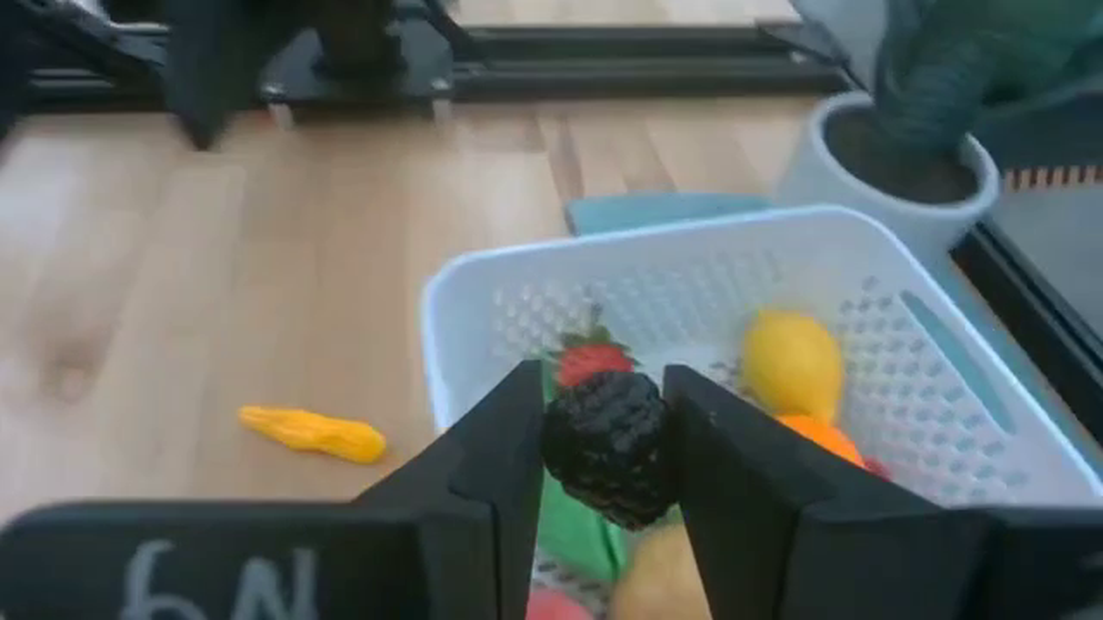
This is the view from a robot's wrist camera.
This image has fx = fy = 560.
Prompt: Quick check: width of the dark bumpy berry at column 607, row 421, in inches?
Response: 0.8 in.

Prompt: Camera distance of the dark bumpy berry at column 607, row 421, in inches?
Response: 3.6 in.

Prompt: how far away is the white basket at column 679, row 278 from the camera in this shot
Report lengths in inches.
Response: 9.8 in.

